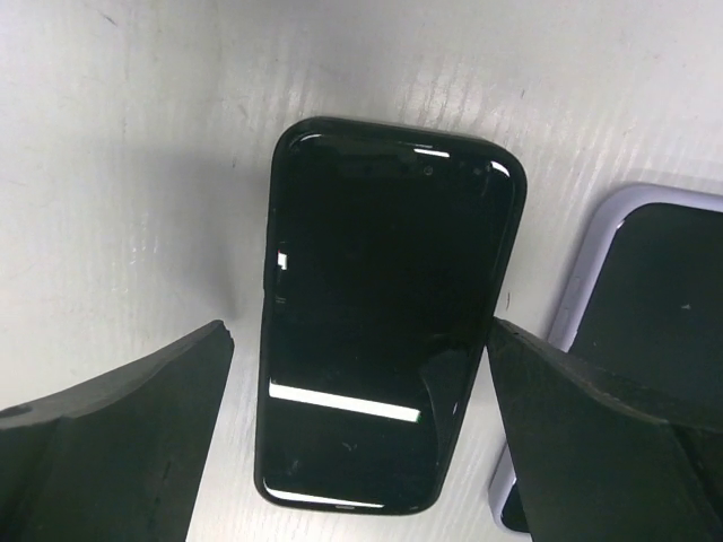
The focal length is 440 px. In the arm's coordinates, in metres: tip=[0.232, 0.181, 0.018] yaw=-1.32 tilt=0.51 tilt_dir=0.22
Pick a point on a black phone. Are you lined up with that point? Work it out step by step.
Black phone: pixel (389, 316)
Spot straight below the gripper: (358, 329)
Offset right in the picture ≈ 0.010 m
Offset up in the picture ≈ 0.006 m
Picture right, in the arm's axes = (cos(yaw), sin(yaw)) = (cos(-1.32), sin(-1.32)) = (0.248, -0.969)
Picture up, in the arm's axes = (-sin(yaw), cos(yaw)) = (0.969, 0.248)
Move = offset right × picture right + offset up × picture up = 0.010 × (0.248, -0.969) + 0.006 × (0.969, 0.248) = (0.008, -0.008) m
New position = tip + move = (0.232, 0.181) + (0.008, -0.008) = (0.240, 0.173) m
Length of the move = √(0.008² + (-0.008)²) = 0.011 m
Lined up (within 0.02 m)? 0.011 < 0.02, so yes
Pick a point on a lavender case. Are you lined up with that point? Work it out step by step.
Lavender case: pixel (656, 304)
Spot straight below the gripper: (358, 329)
Offset right in the picture ≈ 0.099 m
Offset up in the picture ≈ 0.010 m
Picture right, in the arm's axes = (cos(yaw), sin(yaw)) = (cos(-1.32), sin(-1.32)) = (0.248, -0.969)
Picture up, in the arm's axes = (-sin(yaw), cos(yaw)) = (0.969, 0.248)
Move = offset right × picture right + offset up × picture up = 0.099 × (0.248, -0.969) + 0.010 × (0.969, 0.248) = (0.034, -0.093) m
New position = tip + move = (0.232, 0.181) + (0.034, -0.093) = (0.266, 0.088) m
Length of the move = √(0.034² + (-0.093)²) = 0.099 m
Lined up (within 0.02 m)? 0.099 ≥ 0.02, so no
